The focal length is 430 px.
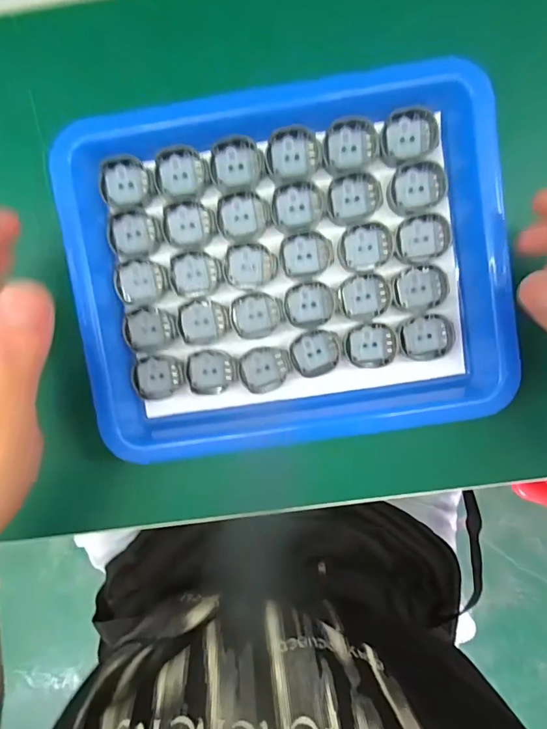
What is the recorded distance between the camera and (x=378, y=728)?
19.4cm

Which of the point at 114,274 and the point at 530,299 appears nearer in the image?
the point at 530,299

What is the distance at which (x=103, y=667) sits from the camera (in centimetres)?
22.0

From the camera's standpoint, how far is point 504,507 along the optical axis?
38.09 inches

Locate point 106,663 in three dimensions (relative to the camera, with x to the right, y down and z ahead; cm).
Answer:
(-8.6, 15.4, 22.2)

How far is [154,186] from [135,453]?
0.141m

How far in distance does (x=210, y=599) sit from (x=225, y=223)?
234mm

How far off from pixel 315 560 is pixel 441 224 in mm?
256

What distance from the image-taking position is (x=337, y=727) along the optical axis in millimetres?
196

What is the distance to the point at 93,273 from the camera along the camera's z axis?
22.4 centimetres

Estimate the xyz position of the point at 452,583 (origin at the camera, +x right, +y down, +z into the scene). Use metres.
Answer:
(0.147, 0.179, 0.353)

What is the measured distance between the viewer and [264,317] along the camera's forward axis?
9.23 inches

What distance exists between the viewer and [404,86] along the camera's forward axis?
205mm

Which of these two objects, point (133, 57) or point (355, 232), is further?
point (133, 57)

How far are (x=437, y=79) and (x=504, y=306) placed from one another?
0.370 ft

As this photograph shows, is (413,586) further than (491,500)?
No

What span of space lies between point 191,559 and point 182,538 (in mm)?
22

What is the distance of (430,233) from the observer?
227 millimetres

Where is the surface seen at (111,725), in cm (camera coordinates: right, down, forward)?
(-7.5, 16.7, 19.9)

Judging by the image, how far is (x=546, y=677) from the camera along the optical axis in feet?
3.315

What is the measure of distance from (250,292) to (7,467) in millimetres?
136

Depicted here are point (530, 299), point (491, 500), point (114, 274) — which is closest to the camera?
point (530, 299)

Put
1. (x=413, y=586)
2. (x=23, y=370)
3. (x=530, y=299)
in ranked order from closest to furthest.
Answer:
(x=23, y=370) < (x=530, y=299) < (x=413, y=586)
